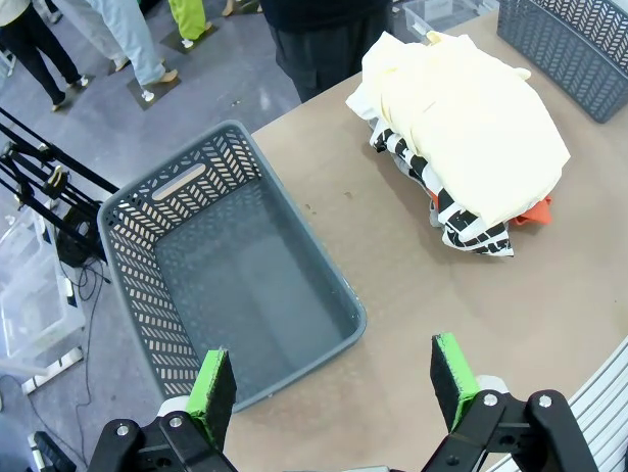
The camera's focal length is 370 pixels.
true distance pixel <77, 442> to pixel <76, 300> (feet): 2.3
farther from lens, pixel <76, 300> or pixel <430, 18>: pixel <430, 18>
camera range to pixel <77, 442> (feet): 4.2
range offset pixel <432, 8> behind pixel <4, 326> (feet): 1.2
